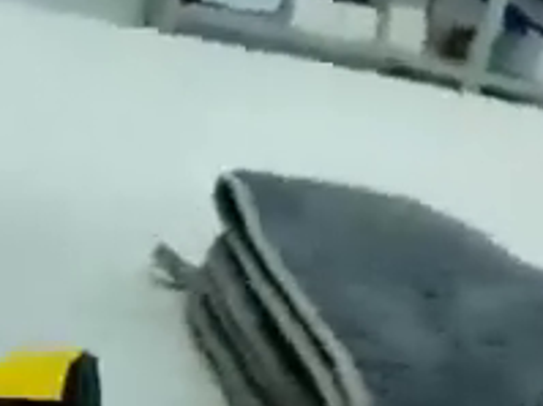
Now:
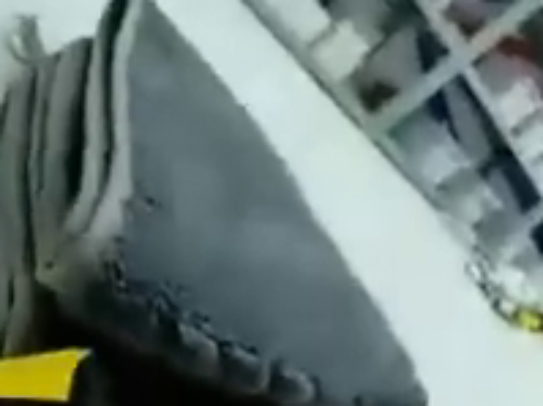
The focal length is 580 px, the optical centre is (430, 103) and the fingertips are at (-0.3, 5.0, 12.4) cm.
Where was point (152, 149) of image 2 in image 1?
[346, 314]
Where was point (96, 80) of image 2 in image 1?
[260, 281]
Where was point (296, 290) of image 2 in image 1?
[521, 335]
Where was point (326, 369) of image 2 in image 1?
out of view
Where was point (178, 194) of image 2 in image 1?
[390, 335]
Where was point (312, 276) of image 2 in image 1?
[528, 312]
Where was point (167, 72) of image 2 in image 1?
[305, 224]
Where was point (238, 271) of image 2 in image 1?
[472, 359]
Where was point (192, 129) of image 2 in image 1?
[357, 260]
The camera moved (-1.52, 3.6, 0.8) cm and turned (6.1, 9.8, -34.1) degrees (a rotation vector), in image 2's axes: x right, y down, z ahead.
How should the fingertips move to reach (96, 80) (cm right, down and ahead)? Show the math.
In image 1: (260, 281)
Lens distortion: too large to triangulate
Depth by eye ≈ 17.7 cm
Right of the camera ≈ -11.5 cm
Down from the camera ≈ -0.8 cm
Offset = (right, down, depth) − fingertips = (-11.5, -0.8, 17.7) − (-0.3, 5.0, 12.4) = (-11.2, -5.8, 5.3) cm
Would the fingertips close on that exact spot? no
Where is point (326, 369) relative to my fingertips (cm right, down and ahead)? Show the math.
In image 1: out of view, so can't triangulate
Depth by eye ≈ 17.4 cm
Right of the camera ≈ -3.4 cm
Down from the camera ≈ 8.7 cm
Offset = (right, down, depth) − fingertips = (-3.4, 8.7, 17.4) − (-0.3, 5.0, 12.4) = (-3.1, 3.7, 5.0) cm
Would the fingertips close on that exact spot? no
